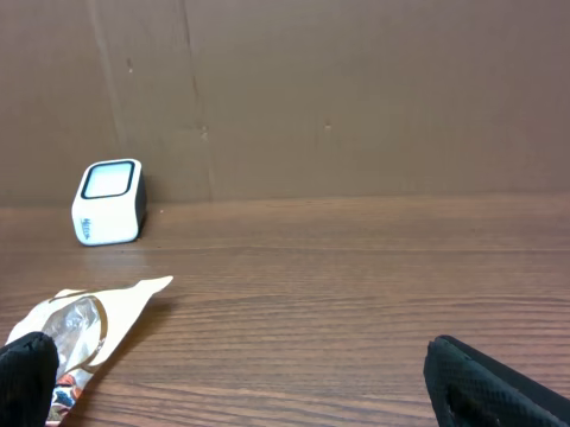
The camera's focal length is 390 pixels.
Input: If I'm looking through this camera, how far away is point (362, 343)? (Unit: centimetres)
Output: The camera is 34.3 centimetres from point (362, 343).
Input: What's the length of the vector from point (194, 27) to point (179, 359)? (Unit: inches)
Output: Best guess: 17.4 inches.
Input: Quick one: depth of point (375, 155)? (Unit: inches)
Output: 23.3 inches from the camera.
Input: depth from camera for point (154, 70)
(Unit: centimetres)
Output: It's roughly 55.9 centimetres from the lens.
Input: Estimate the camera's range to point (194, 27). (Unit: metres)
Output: Its depth is about 0.531 metres.
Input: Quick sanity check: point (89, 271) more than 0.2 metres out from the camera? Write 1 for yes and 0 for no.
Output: 1
